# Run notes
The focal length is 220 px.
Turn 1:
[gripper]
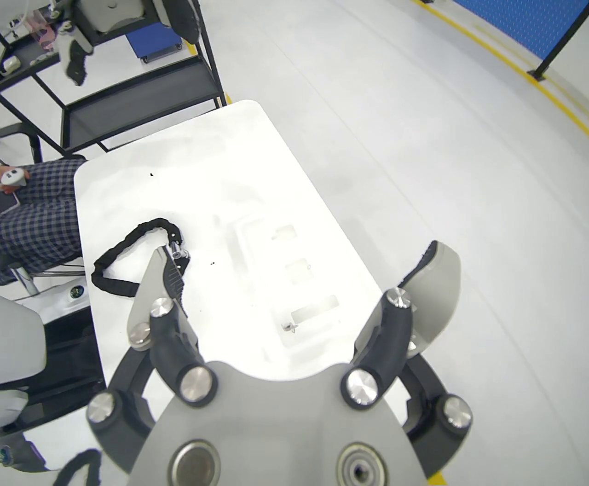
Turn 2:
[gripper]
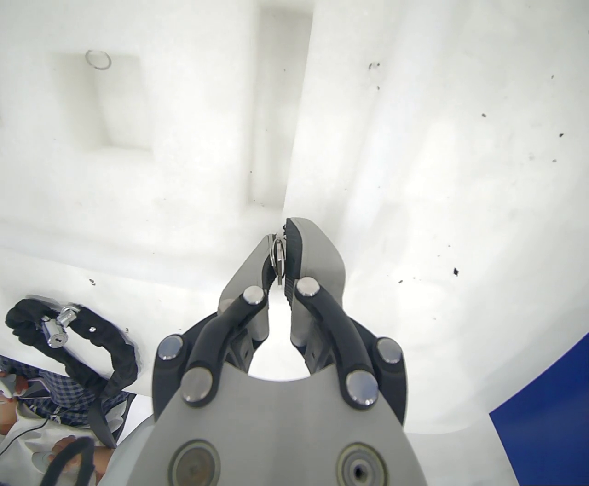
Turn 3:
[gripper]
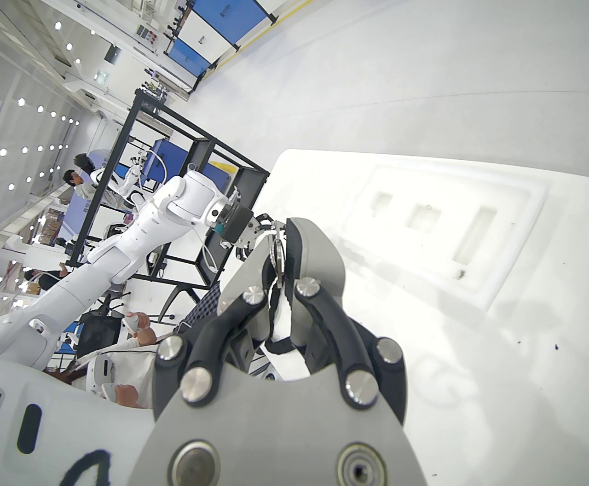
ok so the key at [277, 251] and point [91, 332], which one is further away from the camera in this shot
point [91, 332]

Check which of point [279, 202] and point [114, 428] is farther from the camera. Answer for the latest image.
point [279, 202]

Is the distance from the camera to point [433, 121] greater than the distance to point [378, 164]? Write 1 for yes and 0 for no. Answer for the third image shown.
1

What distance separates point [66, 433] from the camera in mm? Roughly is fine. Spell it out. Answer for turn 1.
five hundred seventy-two millimetres

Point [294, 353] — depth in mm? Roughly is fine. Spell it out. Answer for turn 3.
five hundred thirty-one millimetres

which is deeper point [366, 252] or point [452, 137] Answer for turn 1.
point [452, 137]

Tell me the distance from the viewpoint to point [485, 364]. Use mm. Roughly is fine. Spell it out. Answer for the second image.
two hundred forty-eight millimetres

